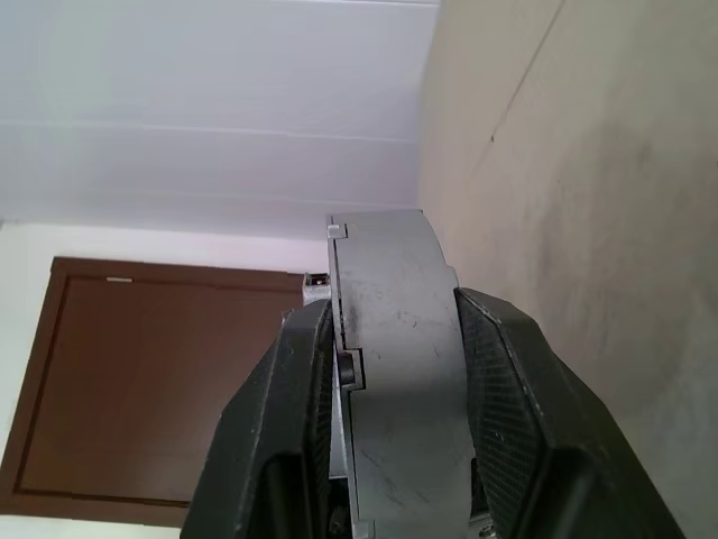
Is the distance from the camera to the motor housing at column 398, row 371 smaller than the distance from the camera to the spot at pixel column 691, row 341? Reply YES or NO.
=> YES
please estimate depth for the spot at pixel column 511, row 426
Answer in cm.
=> I'd say 6.7cm.
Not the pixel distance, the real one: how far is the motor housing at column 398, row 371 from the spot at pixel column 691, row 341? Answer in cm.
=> Close to 9.2cm.
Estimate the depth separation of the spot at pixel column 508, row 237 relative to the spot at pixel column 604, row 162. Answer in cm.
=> 10.4cm.
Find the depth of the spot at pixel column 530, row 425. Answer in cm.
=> Close to 6.1cm.
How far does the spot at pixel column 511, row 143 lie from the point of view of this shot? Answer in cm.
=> Approximately 28.2cm.
